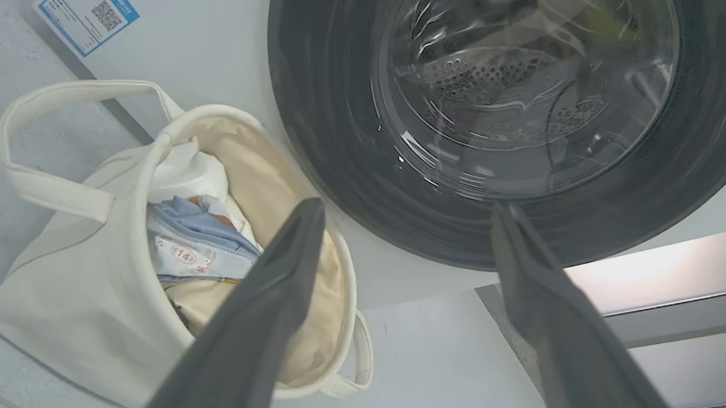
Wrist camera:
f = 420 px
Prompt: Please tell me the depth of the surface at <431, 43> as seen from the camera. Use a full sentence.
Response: The range from the camera to the surface at <431, 43> is 42.8 cm.

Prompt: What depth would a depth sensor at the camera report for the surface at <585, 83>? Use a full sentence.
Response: In camera coordinates, the surface at <585, 83> has a depth of 40.8 cm.

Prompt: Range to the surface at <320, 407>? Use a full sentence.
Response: The camera sees the surface at <320, 407> at a depth of 74.2 cm.

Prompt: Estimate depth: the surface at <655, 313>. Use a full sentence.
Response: The surface at <655, 313> has a depth from the camera of 172.7 cm.

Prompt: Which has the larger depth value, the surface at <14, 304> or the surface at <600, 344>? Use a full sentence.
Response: Between the surface at <14, 304> and the surface at <600, 344>, the more distant from the lens is the surface at <14, 304>.

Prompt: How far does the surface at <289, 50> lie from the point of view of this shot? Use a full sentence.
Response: In camera coordinates, the surface at <289, 50> has a depth of 39.9 cm.

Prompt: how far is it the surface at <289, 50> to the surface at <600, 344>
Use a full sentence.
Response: The estimated distance from the surface at <600, 344> to the surface at <289, 50> is 38.7 cm.

